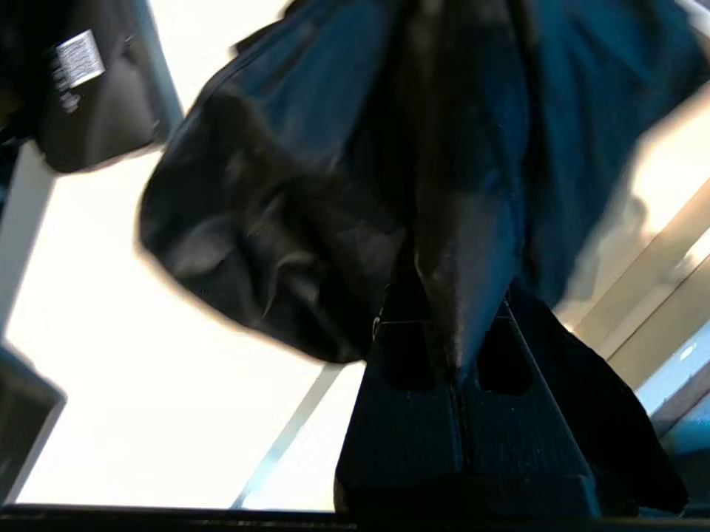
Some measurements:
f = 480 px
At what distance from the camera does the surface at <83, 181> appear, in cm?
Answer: The surface at <83, 181> sits about 37.9cm away.
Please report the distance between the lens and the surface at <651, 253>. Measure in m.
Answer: Its depth is about 0.367m.
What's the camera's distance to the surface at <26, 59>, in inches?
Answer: I'd estimate 13.3in.
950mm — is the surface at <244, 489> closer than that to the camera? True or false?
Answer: True
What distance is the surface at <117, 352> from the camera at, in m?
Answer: The depth is 0.416m.
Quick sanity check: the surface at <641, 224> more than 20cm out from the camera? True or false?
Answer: True
